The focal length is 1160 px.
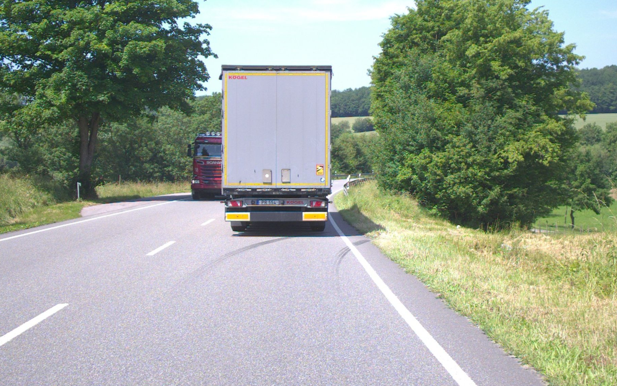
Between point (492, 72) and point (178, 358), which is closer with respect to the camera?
point (178, 358)

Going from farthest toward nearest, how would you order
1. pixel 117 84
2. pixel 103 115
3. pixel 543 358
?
pixel 103 115 > pixel 117 84 > pixel 543 358

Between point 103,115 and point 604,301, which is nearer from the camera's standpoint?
point 604,301

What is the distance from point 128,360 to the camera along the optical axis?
9.28m

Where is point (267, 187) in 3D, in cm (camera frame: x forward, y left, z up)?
(2611, 91, 13)

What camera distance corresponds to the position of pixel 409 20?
59.7 metres

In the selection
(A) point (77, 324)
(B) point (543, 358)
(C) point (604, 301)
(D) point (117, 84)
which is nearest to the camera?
(B) point (543, 358)

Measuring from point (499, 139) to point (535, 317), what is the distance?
40749 millimetres

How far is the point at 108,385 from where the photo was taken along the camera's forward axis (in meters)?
8.22

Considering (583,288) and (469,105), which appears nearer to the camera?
(583,288)

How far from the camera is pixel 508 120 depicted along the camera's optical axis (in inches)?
2056

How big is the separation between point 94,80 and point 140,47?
9.22 feet

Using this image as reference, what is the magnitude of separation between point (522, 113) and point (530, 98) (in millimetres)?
1155

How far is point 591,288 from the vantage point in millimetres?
14641

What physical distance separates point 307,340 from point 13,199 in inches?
1436

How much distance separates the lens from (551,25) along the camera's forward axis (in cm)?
5318

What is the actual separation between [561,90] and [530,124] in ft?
12.9

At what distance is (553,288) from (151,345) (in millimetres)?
6914

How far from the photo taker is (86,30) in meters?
55.4

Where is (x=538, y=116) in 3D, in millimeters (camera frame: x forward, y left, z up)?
(52721, -10400, 3421)

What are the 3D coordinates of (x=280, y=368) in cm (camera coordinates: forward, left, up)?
(899, 22, -134)

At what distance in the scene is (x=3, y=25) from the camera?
5913 cm

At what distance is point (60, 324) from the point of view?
1135 centimetres
